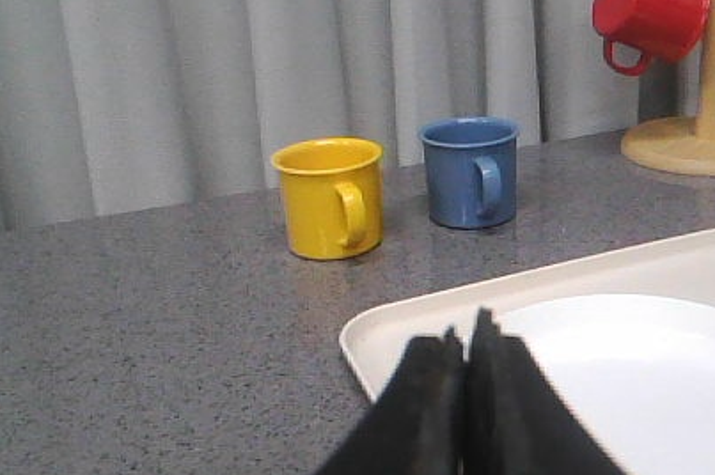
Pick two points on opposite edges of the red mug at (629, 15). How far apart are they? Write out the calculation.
True size ≈ 9.4 cm
Opposite edges: (592, 5), (700, 35)
Size in the image = √((700 − 592)² + (35 − 5)²) = 112 px
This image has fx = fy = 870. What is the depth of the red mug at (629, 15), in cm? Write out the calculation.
Depth = focal length × true size / size in the image = 870 × 9.4 / 112 = 73.0 cm
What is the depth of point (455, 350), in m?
0.12
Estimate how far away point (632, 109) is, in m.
0.88
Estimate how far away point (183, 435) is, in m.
0.42
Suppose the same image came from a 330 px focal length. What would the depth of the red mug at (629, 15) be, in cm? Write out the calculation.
Depth = focal length × true size / size in the image = 330 × 9.4 / 112 = 27.7 cm
